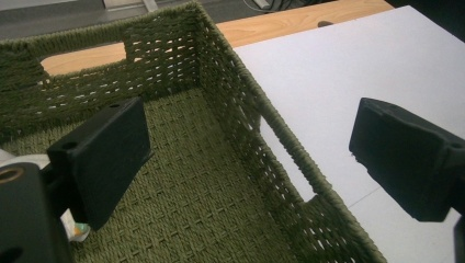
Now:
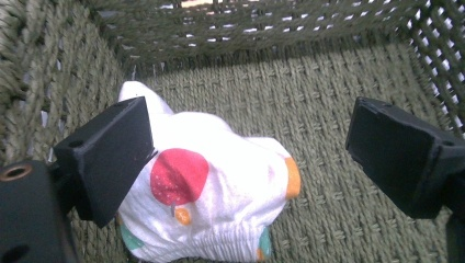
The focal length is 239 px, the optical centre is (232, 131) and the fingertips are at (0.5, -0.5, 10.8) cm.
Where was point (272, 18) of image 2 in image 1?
[91, 86]
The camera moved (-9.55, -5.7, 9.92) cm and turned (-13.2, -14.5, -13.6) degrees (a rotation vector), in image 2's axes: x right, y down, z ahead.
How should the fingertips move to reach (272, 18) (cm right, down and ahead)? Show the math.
Match in image 1: (91, 86)
Lens distortion: small
Without the rotation = (91, 86) rotated by (13.2, 14.5, 13.6) degrees = (175, 8)
Disparity in x = 175 - 272 = -97 px
Pixels from centre = 175 - 232 = -57 px
Depth = (focal length * move right - pixels from centre * move ahead) / disparity = (239 * (-9.55) - (-57) * 9.92) / (-97) = (-2282.45 - (-565.44)) / (-97) = -1717.01 / (-97) = 17.7 cm
Right of the camera = (x - centre x) * depth / focal length = (272 - 232) * 17.7 / 239 = 3.0 cm
Down from the camera = (y - centre y) * depth / focal length = (18 - 131) * 17.7 / 239 = -8.4 cm
Offset = (right, down, depth) - fingertips = (3.0, -8.4, 17.7) - (0.5, -0.5, 10.8) = (2.5, -7.9, 6.9) cm
If I closed now, would that point be between the fingertips? no
